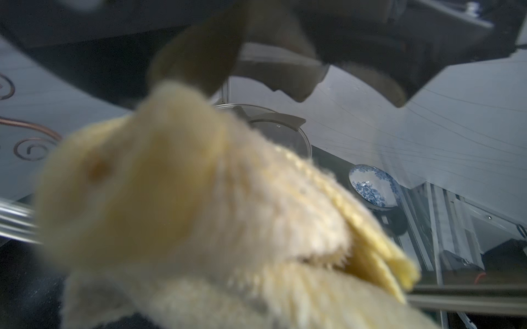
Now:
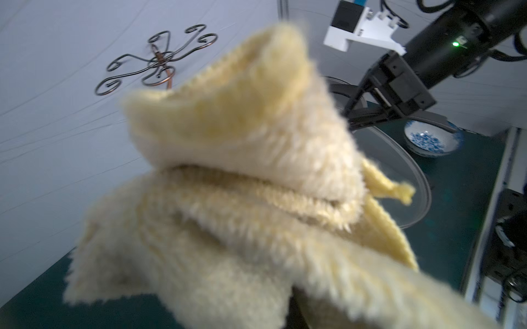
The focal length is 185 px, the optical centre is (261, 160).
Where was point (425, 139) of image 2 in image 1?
[366, 190]
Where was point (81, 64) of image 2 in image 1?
out of view
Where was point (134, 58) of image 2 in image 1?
out of view
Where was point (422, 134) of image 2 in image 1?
[363, 184]
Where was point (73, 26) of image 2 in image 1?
out of view
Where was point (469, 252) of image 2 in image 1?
out of view
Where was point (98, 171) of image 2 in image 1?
out of view
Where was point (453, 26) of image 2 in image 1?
out of view
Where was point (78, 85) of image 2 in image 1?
out of view
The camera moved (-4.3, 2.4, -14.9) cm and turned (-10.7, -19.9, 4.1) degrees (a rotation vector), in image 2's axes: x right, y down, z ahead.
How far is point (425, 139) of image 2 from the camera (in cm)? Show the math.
Match in image 1: (366, 190)
Lens distortion: small
With the camera's turn undone = (366, 190) rotated by (10.7, 19.9, -4.1) degrees = (477, 146)
Disparity in x = 477 - 425 = 52 px
Pixels from centre = 477 - 261 = 216 px
Depth = (focal length × move right - pixels from centre × move ahead) / disparity = (185 × (-4.3) - 216 × (-14.9)) / 52 = (-795.5 - (-3218.4)) / 52 = 2422.9 / 52 = 46.6 cm
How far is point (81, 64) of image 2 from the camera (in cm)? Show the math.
Match in image 1: out of view, so can't triangulate
Estimated depth ≈ 38.7 cm
